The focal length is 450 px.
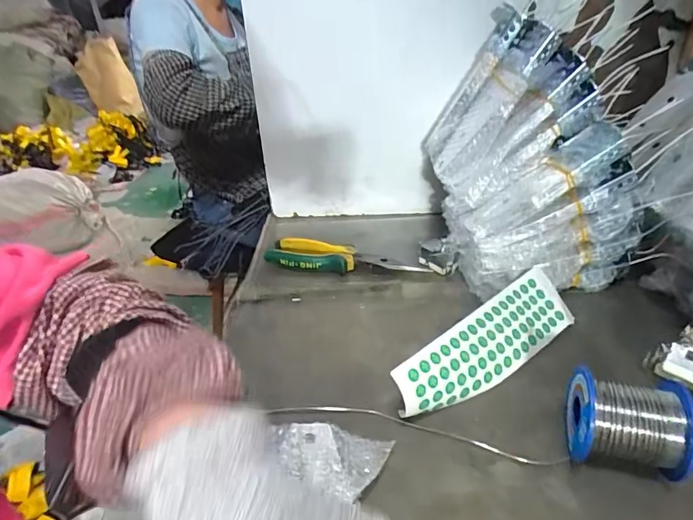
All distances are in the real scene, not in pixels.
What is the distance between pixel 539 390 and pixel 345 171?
38.7cm

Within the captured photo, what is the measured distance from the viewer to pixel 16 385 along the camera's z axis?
10.88 inches

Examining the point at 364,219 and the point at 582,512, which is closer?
the point at 582,512

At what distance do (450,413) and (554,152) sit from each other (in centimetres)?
29.4

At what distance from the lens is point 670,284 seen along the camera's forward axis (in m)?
0.465

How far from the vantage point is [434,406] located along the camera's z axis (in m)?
0.341

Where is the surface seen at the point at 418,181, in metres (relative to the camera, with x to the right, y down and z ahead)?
(0.102, -0.111, 0.629)

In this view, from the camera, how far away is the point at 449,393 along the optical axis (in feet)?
1.138

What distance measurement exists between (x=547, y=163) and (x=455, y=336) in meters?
0.228

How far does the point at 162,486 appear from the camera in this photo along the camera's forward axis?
0.560 feet

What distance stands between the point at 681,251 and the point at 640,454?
0.246 metres

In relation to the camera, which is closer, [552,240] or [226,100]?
[552,240]

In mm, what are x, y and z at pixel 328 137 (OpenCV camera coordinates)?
(-23, -160, 580)

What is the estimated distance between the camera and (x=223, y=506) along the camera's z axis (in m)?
0.166

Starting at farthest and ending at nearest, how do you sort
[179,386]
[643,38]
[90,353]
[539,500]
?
1. [643,38]
2. [539,500]
3. [90,353]
4. [179,386]

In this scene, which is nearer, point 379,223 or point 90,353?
point 90,353

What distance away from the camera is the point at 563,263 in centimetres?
45.2

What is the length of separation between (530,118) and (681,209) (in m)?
0.161

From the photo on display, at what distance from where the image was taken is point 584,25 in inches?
19.31

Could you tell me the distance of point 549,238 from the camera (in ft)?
1.458

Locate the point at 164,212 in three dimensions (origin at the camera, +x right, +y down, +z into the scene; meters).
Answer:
(-1.059, -0.277, 2.587)

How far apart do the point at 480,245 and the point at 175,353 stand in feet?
1.072

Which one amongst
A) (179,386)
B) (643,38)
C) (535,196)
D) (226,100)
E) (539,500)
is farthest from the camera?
(226,100)
